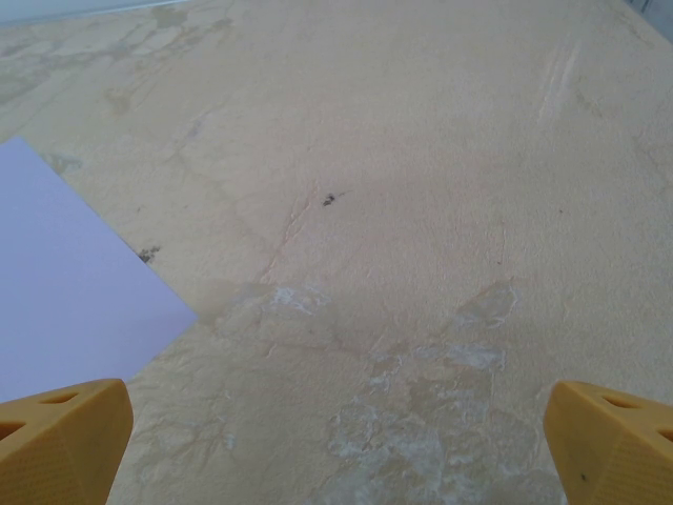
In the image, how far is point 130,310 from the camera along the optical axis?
0.176 m

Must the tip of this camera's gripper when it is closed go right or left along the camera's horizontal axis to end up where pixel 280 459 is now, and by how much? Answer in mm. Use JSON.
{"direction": "left", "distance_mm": 19}

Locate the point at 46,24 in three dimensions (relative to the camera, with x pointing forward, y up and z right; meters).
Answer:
(0.345, 0.189, -0.241)

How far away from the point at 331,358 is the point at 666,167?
0.598 feet

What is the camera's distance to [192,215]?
0.205 meters

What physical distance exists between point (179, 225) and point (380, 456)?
138mm

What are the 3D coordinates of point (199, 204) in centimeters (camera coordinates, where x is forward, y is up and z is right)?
(20.9, 2.3, -6.8)

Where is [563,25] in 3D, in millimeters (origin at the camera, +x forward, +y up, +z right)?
(275, 150, 153)

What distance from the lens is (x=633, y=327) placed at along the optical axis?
0.153 metres

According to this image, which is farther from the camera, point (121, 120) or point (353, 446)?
point (121, 120)

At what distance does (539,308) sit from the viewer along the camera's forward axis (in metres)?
0.160

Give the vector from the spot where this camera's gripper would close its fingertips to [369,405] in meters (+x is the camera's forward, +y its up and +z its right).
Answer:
(0.051, -0.021, 0.012)

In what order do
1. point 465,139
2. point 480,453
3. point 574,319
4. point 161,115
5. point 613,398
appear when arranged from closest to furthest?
point 613,398 < point 480,453 < point 574,319 < point 465,139 < point 161,115

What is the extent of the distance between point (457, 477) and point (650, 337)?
0.089 m

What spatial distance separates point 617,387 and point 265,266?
0.141 m

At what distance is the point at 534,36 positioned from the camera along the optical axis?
0.270m

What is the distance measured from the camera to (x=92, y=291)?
0.184 m

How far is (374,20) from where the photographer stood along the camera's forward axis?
30.1 centimetres

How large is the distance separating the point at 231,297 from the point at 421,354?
81 millimetres

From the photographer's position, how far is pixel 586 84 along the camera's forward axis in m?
0.237

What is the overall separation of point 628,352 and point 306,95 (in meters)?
0.210

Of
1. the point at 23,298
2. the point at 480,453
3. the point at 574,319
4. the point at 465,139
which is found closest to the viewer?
the point at 480,453

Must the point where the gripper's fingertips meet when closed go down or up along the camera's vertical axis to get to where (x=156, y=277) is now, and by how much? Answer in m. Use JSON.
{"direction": "up", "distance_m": 0.022}

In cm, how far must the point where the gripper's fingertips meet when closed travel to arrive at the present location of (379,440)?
5.5

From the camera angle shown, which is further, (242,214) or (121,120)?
(121,120)

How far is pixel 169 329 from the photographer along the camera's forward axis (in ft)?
0.555

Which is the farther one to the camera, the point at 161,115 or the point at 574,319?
the point at 161,115
